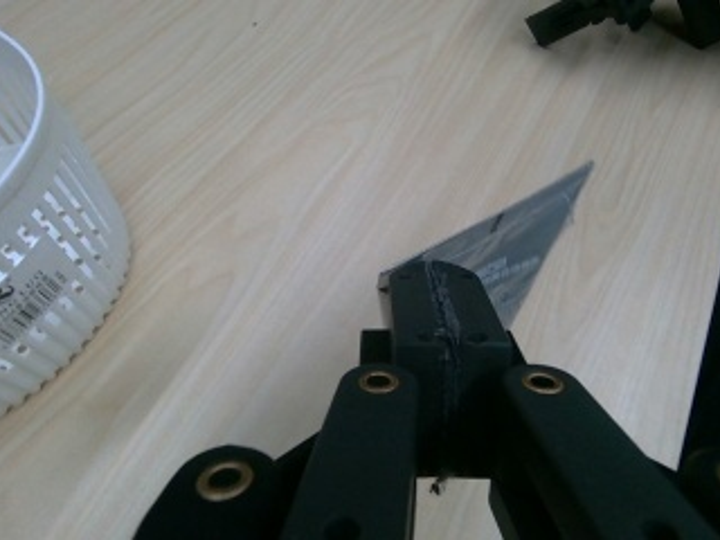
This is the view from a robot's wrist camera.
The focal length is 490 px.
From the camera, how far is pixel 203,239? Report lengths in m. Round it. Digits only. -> 0.28
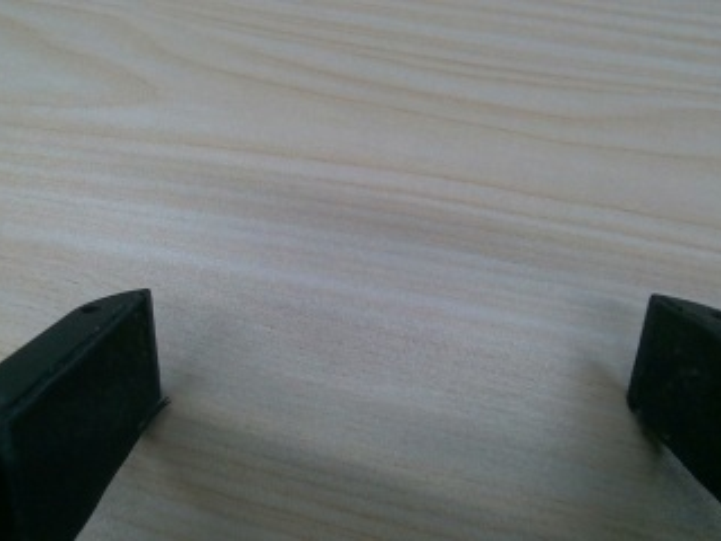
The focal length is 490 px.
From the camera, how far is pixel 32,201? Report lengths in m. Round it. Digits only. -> 0.12
